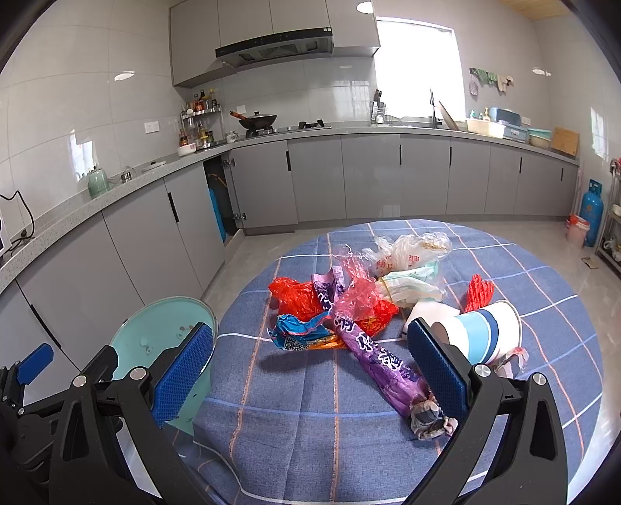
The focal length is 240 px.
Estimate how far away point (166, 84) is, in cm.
143.1
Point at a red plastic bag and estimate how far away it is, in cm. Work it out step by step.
Location: (298, 300)
Edge pixels: (278, 305), (314, 290)
Apparent size = √((314 - 278)² + (305 - 290)²) = 39 px
Actual size ≈ 4.6 cm
Distance from the camera = focal length · actual size / apparent size = 240 · 4.6 / 39 = 28.3 cm
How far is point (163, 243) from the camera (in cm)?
92.9
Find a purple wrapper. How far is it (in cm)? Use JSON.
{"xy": [402, 386], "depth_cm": 18.8}
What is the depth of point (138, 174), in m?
1.156
